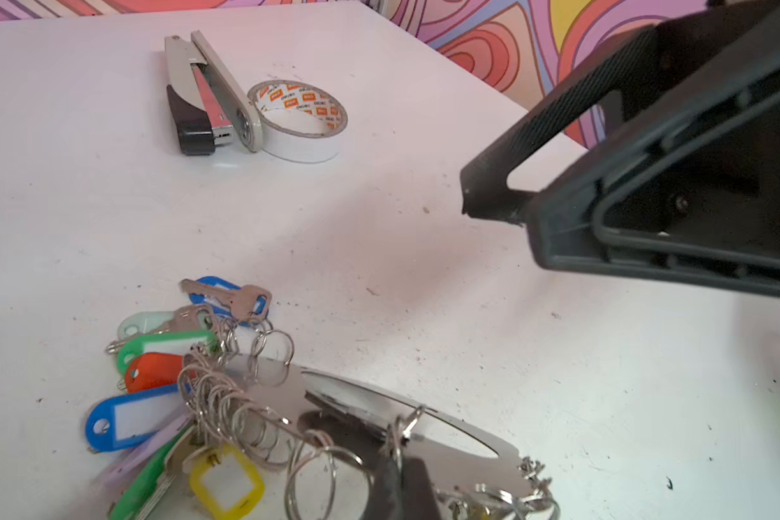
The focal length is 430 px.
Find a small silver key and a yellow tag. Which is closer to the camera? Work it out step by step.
Small silver key: pixel (240, 298), depth ~ 26.5 cm
Yellow tag: pixel (227, 484), depth ~ 19.6 cm
Comparison: 19.6 < 26.5
Closer to the camera: yellow tag
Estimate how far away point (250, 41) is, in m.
0.502
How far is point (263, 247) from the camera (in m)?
0.300
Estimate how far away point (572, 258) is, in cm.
9.5
